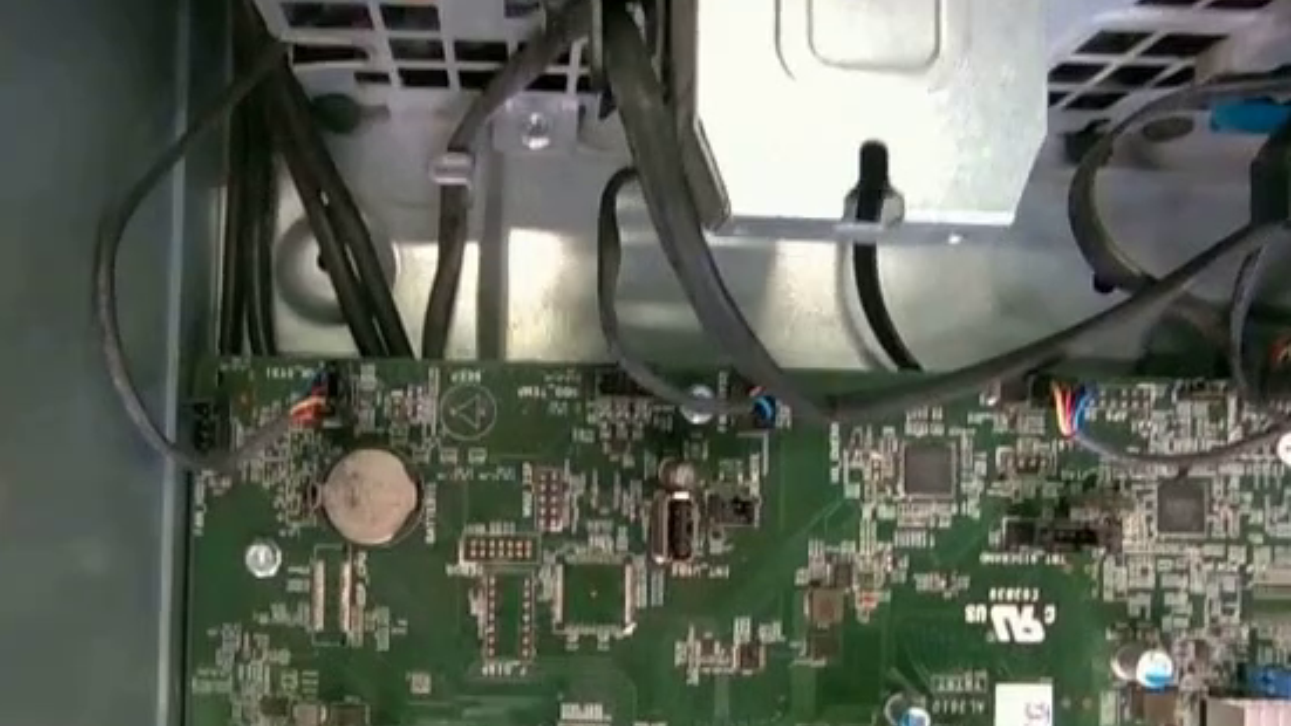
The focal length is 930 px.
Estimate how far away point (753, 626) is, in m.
0.204
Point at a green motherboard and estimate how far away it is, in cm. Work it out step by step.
Pixel: (549, 588)
Edge pixels: (188, 676), (1259, 706)
Span in pixels = √((1259 − 188)² + (706 − 676)²) = 1071 px
Real span ≈ 23.1 cm
Distance from the camera = focal length × real span / span in pixels = 930 × 23.1 / 1071 = 20.1 cm
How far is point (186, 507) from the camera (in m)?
0.203
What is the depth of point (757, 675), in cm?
20.4
